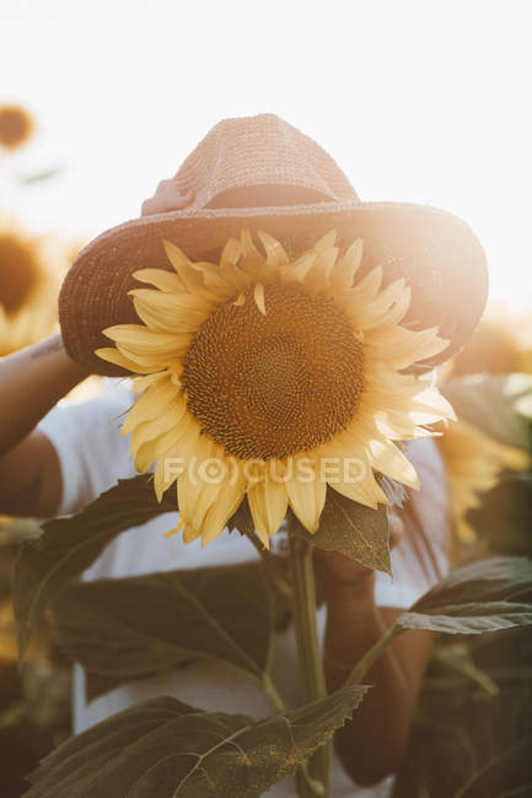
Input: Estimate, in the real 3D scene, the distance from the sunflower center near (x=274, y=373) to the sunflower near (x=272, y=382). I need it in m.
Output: Looks like 0.008 m.
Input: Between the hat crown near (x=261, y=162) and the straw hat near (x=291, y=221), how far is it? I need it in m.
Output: Somewhere around 0.101 m.
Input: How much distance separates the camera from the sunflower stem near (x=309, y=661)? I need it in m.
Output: About 0.972 m from the camera.
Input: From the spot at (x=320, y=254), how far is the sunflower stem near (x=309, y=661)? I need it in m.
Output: approx 0.381 m
